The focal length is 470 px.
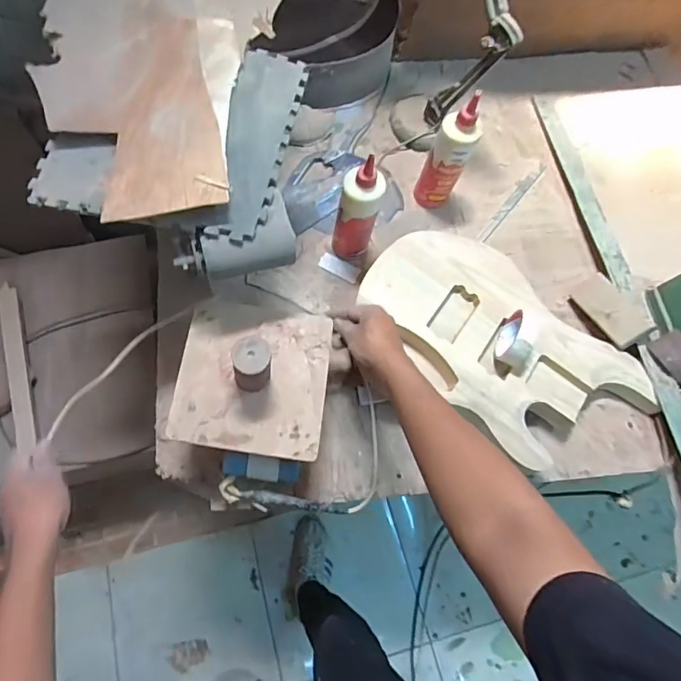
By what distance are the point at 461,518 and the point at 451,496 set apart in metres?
0.02

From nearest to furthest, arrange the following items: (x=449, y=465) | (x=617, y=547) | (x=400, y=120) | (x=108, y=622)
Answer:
1. (x=449, y=465)
2. (x=400, y=120)
3. (x=108, y=622)
4. (x=617, y=547)

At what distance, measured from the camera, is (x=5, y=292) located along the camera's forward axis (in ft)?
3.62

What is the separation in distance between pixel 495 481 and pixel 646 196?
825 millimetres

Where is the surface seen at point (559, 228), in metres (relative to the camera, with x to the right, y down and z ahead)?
(0.400, -0.212, 0.917)

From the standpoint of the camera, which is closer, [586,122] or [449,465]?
[449,465]

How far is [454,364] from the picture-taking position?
0.74 m

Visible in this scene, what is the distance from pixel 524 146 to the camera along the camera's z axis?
0.99 metres

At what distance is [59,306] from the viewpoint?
3.764 ft

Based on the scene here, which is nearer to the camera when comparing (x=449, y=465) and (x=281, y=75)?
(x=449, y=465)

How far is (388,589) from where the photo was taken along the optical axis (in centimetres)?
136.3

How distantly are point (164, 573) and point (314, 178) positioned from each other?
1095mm

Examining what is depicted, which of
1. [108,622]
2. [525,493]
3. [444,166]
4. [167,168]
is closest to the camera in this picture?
[525,493]

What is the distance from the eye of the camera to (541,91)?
1029 millimetres

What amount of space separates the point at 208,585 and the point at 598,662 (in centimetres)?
120.5

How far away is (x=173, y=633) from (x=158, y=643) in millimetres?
43

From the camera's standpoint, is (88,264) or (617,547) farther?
(617,547)

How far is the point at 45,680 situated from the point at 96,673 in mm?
1051

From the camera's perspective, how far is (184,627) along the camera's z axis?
48.72 inches

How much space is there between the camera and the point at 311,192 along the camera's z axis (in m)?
0.88

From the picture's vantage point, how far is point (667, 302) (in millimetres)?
865

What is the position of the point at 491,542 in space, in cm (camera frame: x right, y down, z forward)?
(11.5, 15.7, 39.7)

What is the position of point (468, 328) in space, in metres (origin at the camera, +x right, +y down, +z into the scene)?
(0.199, -0.022, 0.782)
